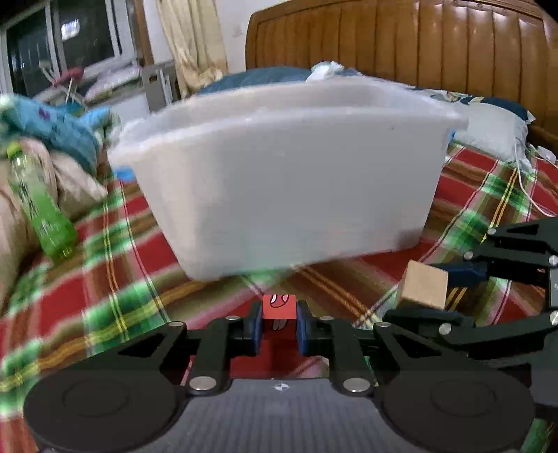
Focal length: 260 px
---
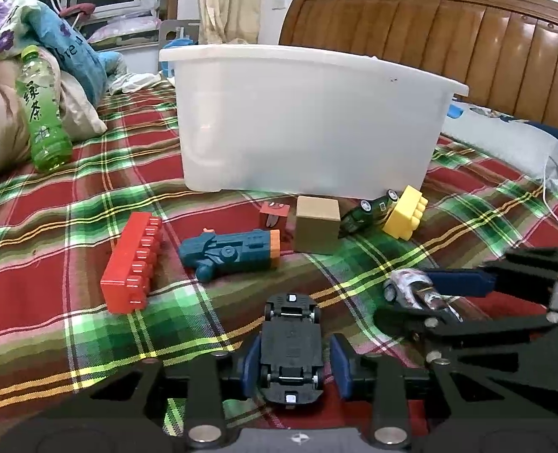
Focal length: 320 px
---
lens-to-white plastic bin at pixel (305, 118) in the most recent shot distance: 25.1 cm
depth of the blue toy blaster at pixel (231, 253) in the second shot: 18.2 cm
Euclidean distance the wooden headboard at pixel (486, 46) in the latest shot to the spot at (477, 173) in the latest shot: 67.6 cm
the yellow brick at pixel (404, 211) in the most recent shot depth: 22.1 cm
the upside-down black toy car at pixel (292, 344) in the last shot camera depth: 13.9 cm
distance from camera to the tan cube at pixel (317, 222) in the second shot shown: 20.2 cm
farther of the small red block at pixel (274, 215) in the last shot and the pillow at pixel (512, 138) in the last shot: the pillow
